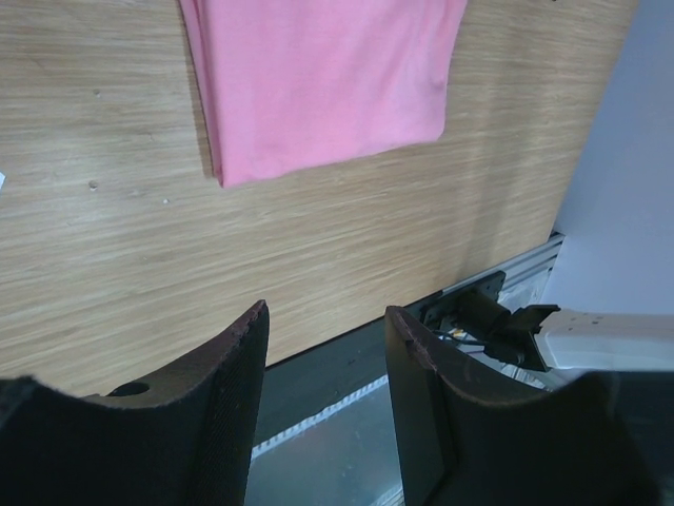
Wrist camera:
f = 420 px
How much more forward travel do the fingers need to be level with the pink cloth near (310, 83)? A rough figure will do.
20cm
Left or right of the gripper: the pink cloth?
left
